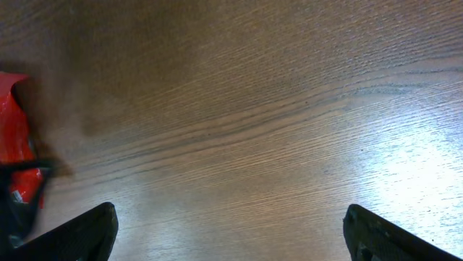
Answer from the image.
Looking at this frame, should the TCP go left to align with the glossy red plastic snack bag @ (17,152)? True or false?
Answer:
true
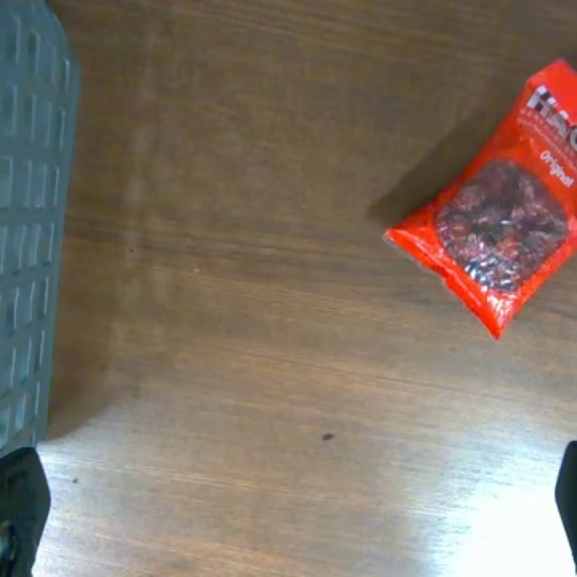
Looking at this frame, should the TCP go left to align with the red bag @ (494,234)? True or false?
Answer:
false
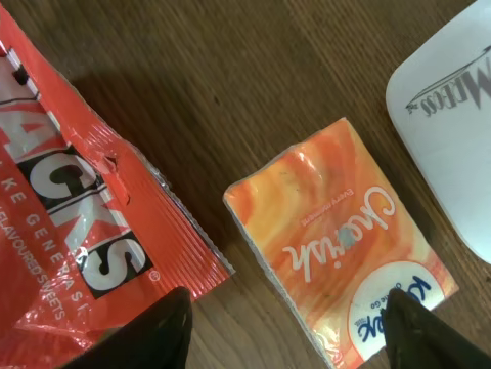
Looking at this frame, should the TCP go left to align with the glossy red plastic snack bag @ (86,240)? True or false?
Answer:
true
